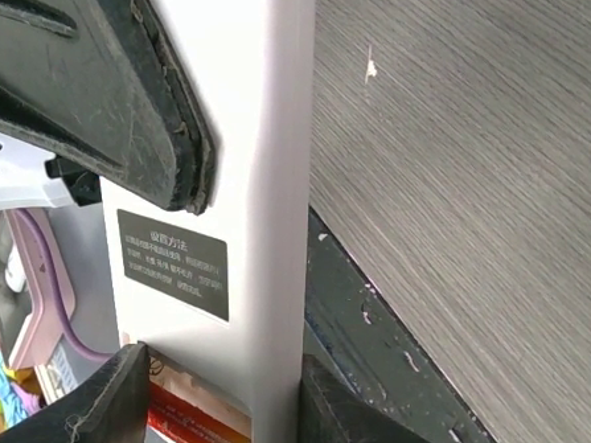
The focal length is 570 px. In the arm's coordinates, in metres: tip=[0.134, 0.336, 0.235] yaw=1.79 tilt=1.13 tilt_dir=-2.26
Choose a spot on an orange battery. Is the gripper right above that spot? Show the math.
Orange battery: at (180, 421)
Spot straight below the gripper: (576, 307)
Error right in the image ≈ 0.005 m, after correcting for the viewing angle (in raw pixels, the point is left of the landing spot)
Error up in the image ≈ -0.012 m
Image right, in the arm's axes = (cos(yaw), sin(yaw)) = (cos(1.79), sin(1.79)) = (-0.217, 0.976)
Image up, in the arm's axes = (-sin(yaw), cos(yaw)) = (-0.976, -0.217)
Move = error right * image right + error up * image up = 0.005 * (-0.217, 0.976) + (-0.012) * (-0.976, -0.217) = (0.011, 0.007) m
New position = tip + move = (0.134, 0.336) + (0.011, 0.007) = (0.145, 0.343) m
Length of the move = sqrt(0.011^2 + 0.007^2) = 0.013 m
Lined up (within 0.02 m)? 0.013 < 0.02, so yes
